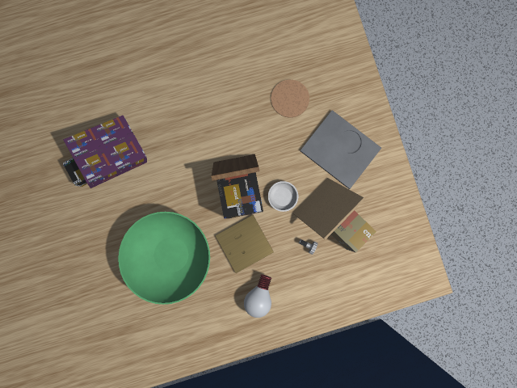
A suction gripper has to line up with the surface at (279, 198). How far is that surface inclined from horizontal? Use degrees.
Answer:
1
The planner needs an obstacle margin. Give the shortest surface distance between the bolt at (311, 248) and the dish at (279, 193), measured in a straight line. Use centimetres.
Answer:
6.8
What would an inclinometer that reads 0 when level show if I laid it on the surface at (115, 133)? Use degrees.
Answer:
18
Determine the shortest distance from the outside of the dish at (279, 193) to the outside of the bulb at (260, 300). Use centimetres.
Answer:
14.2
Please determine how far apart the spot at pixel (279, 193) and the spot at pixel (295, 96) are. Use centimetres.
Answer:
22.4
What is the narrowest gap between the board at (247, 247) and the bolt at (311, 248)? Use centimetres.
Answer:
5.8
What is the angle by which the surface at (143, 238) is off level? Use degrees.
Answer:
45
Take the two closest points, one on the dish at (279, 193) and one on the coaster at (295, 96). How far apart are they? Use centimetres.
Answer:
14.9
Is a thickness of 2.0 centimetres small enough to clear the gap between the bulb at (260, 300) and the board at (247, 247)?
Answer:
yep
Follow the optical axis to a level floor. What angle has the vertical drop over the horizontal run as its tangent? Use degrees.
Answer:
86
